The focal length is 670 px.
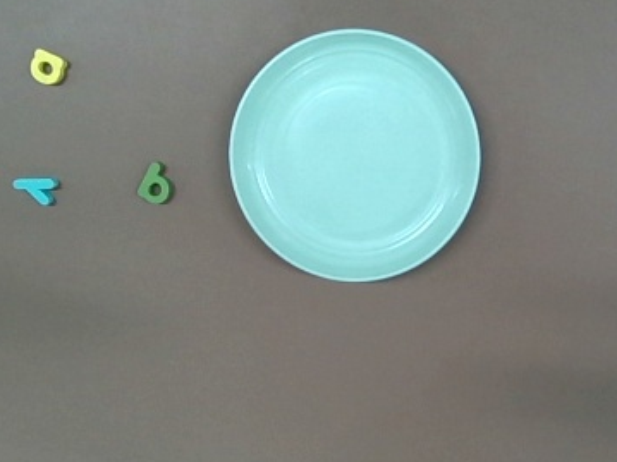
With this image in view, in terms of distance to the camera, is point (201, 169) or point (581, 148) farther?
point (201, 169)

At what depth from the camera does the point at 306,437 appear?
60.2cm

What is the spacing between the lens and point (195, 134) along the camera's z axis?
0.57 meters

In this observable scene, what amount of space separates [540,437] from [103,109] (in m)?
0.47

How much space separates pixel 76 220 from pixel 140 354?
0.13 meters

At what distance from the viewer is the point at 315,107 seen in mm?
543

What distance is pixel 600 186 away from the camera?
527 mm

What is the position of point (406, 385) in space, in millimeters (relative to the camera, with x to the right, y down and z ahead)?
(87, 137, 580)

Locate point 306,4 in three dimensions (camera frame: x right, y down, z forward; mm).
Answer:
(0, -180, 535)

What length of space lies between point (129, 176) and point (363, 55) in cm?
22.0

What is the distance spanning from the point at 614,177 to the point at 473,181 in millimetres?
122

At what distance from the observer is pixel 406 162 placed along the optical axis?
0.54 m

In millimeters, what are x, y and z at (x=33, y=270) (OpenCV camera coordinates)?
(-239, 35, 608)

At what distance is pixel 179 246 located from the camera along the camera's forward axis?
58.6 centimetres

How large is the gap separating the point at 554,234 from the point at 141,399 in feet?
1.29

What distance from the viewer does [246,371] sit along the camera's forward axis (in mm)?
598

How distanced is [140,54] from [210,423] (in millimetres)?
327

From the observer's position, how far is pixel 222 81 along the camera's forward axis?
0.56 metres

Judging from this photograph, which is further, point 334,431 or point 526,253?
point 334,431

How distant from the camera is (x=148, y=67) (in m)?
0.56
